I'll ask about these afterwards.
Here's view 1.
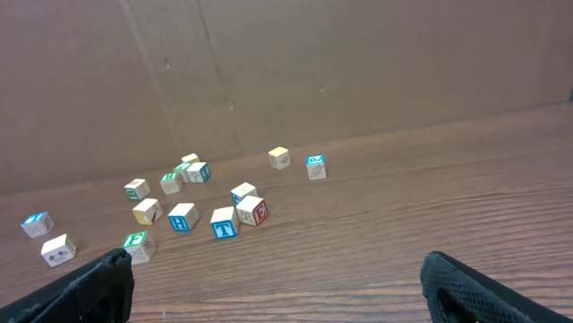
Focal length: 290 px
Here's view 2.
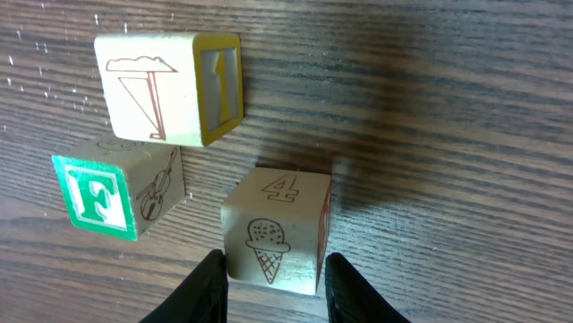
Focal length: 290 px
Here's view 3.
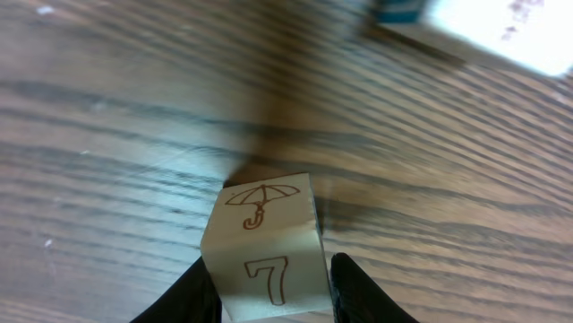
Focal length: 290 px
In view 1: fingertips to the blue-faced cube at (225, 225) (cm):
31.7
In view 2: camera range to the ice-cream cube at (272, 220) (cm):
8.3
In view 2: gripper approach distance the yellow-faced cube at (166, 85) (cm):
0.5
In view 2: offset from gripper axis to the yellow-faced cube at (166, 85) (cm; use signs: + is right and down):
[-3.1, -5.7]
